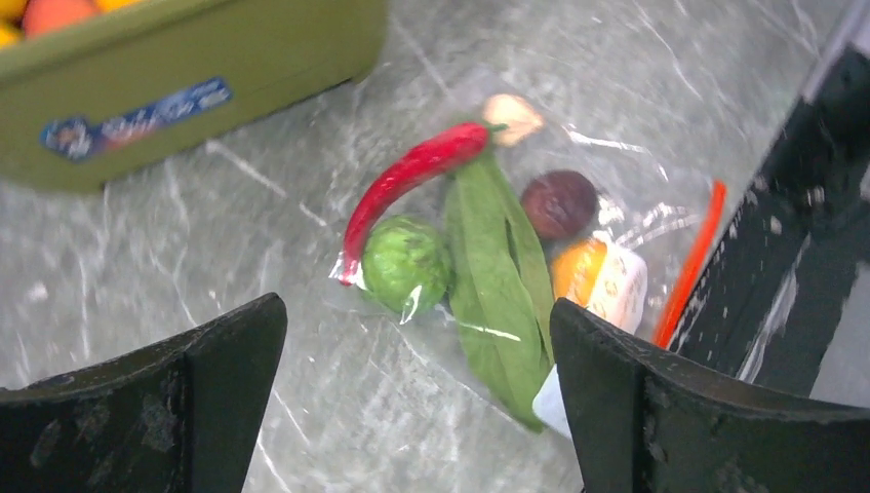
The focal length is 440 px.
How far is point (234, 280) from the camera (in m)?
0.360
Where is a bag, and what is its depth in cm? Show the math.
Position in the image: (520, 215)
Edge pixels: (373, 184), (658, 322)
Span in the image = √((658 − 373)² + (322 − 184)²) = 317 px
Physical span ≈ 25.4 cm
Distance from the camera = focal length × physical span ÷ span in the image = 440 × 25.4 ÷ 317 = 35.3 cm
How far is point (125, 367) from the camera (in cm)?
8.4
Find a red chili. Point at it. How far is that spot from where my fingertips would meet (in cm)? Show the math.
Where the fingertips would meet: at (415, 301), depth ≈ 14.9 cm
Red chili: at (458, 144), depth ≈ 32.9 cm
Ahead = object depth − fingertip depth = 32.9 − 14.9 = 18.0 cm
Right of the fingertips ≈ 2.4 cm
Down from the fingertips ≈ -9.5 cm
Distance = √(ahead² + right² + down²) = √(18.0² + 2.4² + (-9.5)²) = 20.5 cm
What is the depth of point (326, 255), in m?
0.371
